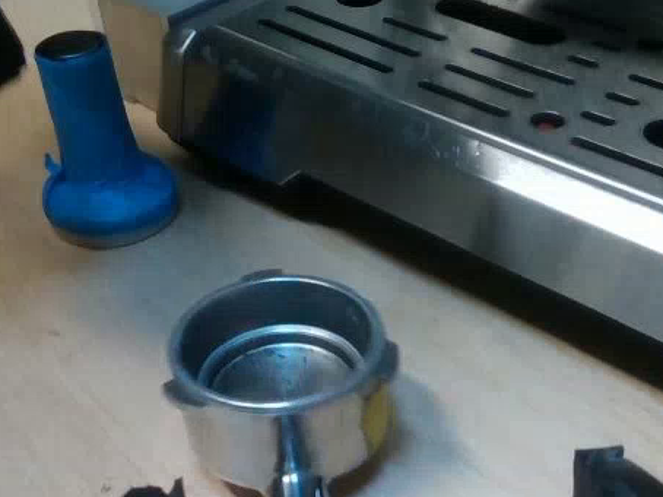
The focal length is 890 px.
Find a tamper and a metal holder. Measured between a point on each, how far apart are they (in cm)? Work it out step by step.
Tamper: at (98, 139), depth ≈ 31.7 cm
Metal holder: at (276, 373), depth ≈ 26.7 cm
Gap across the image ≈ 10.5 cm
Depth gap = 31.7 − 26.7 = 5.0 cm
Distance = √(gap across the image² + depth gap²) = √(10.5² + 5.0²) = 11.6 cm
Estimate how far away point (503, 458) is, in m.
0.261
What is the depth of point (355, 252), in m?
0.334
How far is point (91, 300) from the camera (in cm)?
31.9
